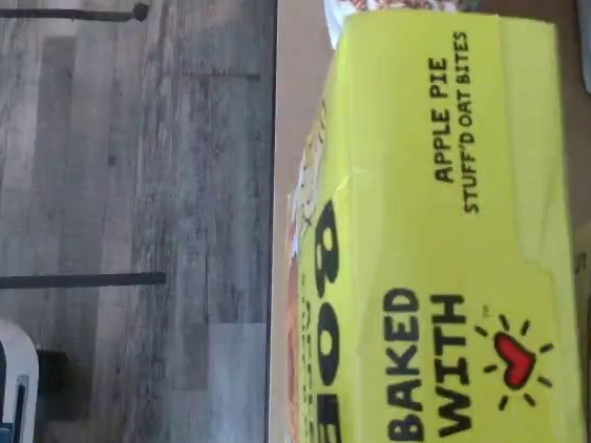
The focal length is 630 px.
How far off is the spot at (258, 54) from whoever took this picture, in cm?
In camera coordinates, the spot at (258, 54) has a depth of 110.0 cm.
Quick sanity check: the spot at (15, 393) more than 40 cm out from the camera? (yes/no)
Yes
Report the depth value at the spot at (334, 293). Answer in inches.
The camera is separated from the spot at (334, 293) by 5.4 in.
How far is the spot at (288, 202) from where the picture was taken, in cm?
The estimated depth of the spot at (288, 202) from the camera is 27.4 cm.
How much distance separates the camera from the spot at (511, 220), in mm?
The spot at (511, 220) sits 129 mm from the camera.
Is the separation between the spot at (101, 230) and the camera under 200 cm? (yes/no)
Yes
